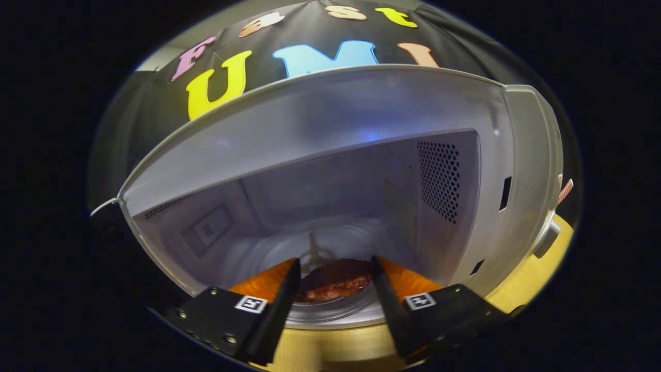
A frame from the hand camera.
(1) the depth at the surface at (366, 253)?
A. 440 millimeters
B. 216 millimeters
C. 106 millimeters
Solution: B
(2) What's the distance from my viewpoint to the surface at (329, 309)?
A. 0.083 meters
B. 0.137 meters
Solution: B
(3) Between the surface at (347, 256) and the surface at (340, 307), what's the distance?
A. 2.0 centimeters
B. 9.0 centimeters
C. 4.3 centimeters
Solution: B
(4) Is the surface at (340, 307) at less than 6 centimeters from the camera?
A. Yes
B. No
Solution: B
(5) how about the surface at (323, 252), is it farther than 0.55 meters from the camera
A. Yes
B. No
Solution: B
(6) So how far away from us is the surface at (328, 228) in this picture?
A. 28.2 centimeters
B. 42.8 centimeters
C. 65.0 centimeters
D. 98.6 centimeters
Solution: A
